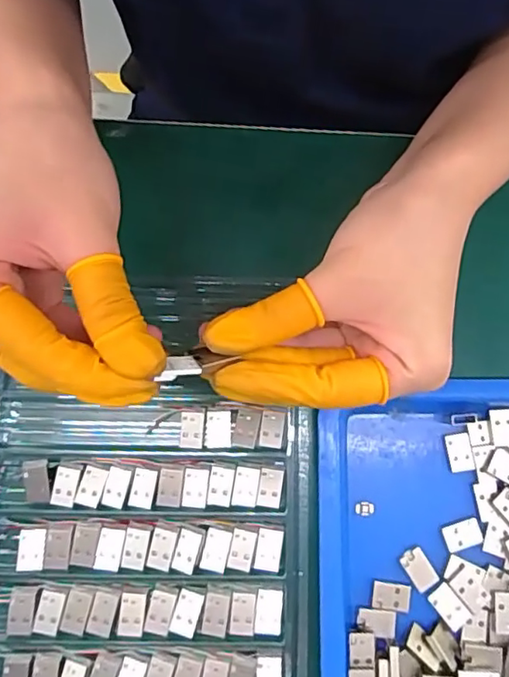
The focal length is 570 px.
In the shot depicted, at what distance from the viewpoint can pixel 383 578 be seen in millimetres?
291

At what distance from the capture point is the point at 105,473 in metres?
0.30

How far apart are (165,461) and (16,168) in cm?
16.2

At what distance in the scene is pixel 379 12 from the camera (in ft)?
0.80

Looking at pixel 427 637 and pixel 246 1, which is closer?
pixel 246 1

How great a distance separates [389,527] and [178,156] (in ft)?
0.77

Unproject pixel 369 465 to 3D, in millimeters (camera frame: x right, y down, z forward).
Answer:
(61, 62, 301)

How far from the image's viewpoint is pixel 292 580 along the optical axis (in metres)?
0.29

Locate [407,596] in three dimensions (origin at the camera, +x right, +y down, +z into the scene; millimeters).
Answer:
(74, 120, 288)

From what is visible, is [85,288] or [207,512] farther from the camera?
[207,512]

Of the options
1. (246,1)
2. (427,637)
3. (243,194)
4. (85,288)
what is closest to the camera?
(85,288)

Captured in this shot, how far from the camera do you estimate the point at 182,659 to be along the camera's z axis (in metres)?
0.29

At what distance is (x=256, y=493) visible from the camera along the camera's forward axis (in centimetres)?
29.5

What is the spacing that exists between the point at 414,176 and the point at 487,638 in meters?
0.22

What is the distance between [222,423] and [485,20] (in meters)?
0.24

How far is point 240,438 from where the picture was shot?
0.980ft

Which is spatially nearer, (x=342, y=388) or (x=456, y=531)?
(x=342, y=388)

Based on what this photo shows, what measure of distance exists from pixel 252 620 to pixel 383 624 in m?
0.06

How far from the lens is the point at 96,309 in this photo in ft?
0.65

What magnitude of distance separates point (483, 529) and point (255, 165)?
0.23 m

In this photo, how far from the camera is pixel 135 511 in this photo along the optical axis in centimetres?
29.7

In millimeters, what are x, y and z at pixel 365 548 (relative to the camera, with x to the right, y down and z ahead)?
(56, 100, 294)

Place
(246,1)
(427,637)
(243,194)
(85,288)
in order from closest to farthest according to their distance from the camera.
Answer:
(85,288) < (246,1) < (427,637) < (243,194)
